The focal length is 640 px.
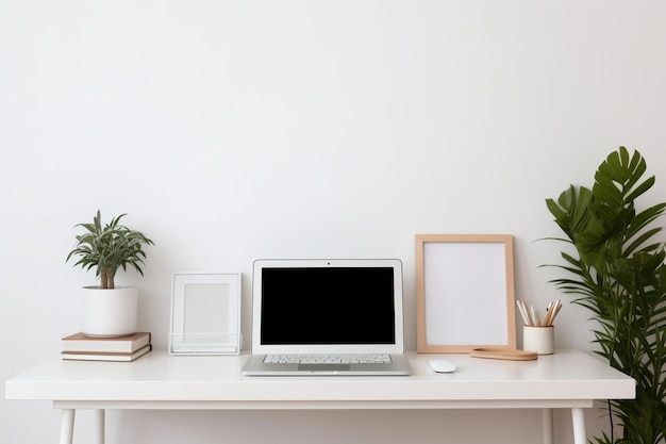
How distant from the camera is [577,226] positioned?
1980mm

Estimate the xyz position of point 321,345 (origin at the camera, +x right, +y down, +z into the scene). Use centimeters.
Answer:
(-3, 37, 189)

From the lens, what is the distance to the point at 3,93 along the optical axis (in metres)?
2.10

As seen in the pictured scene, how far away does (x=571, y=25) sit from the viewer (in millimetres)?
2115

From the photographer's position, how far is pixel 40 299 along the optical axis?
6.81 feet

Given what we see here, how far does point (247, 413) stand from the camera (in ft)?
6.76

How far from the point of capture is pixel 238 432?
206 centimetres

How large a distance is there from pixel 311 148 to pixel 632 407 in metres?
1.25

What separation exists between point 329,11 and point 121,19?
69cm

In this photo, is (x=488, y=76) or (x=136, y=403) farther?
(x=488, y=76)

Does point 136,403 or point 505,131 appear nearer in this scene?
point 136,403

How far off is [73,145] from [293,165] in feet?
2.38

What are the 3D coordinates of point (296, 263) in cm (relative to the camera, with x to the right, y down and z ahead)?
(-11, 13, 193)

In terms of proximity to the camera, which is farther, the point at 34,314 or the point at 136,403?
the point at 34,314

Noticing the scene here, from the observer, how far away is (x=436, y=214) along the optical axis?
6.84 feet

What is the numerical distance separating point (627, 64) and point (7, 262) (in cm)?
214

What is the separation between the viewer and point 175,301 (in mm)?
2016

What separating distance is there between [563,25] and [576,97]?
244 mm

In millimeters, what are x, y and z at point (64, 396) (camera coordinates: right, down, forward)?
(-670, 435, 1588)

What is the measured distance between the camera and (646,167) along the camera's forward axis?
6.62 ft

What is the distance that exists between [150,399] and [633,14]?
1.92 m
